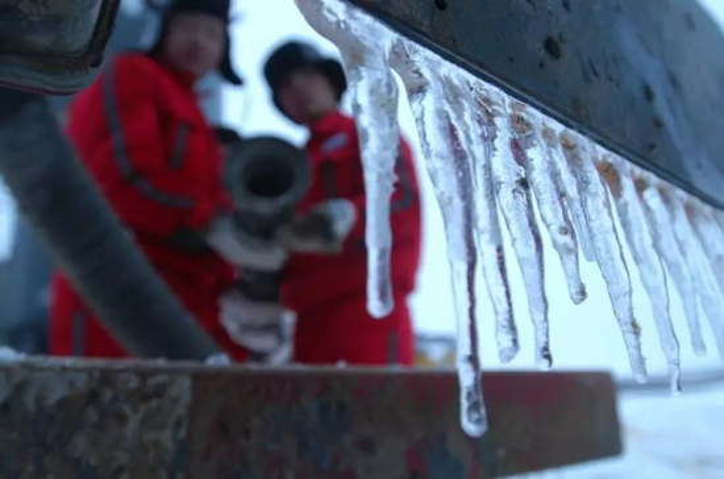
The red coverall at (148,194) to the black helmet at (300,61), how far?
roughly 0.74 m
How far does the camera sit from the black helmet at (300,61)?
roughly 3.47 m
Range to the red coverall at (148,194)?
roughly 3.06 m
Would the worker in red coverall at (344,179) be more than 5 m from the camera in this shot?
no
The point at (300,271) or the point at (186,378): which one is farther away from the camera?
the point at (300,271)
